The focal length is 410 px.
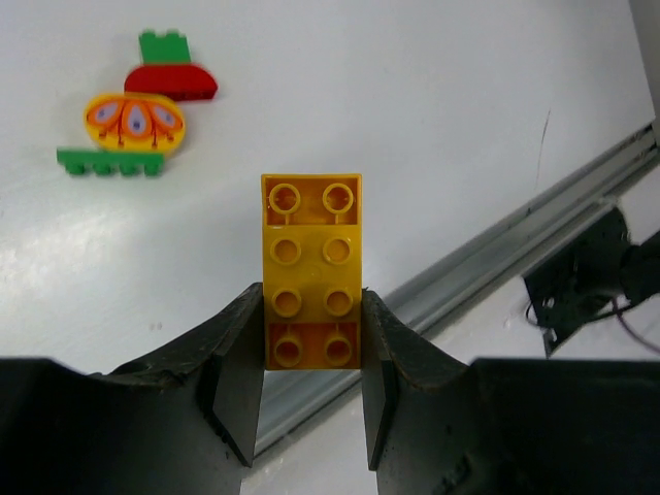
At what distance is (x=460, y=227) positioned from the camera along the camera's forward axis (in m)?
0.435

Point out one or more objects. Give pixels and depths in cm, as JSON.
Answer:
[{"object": "rail", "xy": [536, 221], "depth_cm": 50.8}, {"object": "white table", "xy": [464, 93], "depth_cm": 43.0}, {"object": "yellow brick", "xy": [311, 270], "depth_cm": 13.2}]

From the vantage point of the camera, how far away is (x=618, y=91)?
1.778ft

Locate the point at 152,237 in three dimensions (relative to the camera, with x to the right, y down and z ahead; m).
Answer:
(-0.135, -0.010, 0.306)

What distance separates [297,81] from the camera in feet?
1.152

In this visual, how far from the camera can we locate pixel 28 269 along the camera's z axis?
27.4 centimetres

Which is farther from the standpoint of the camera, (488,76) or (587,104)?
(587,104)

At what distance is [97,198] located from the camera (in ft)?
0.951

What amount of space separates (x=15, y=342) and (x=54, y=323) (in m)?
0.025

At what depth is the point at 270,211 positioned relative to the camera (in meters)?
0.132

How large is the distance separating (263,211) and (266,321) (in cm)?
3.6

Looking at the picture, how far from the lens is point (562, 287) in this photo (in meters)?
0.488

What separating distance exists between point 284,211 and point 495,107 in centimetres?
40.4

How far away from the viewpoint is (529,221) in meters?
0.502

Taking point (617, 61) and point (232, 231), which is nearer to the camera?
point (232, 231)

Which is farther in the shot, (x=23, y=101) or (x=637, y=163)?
(x=637, y=163)

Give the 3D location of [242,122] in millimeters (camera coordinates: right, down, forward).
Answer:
(-72, -106, 332)

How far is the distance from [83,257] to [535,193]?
1.547ft
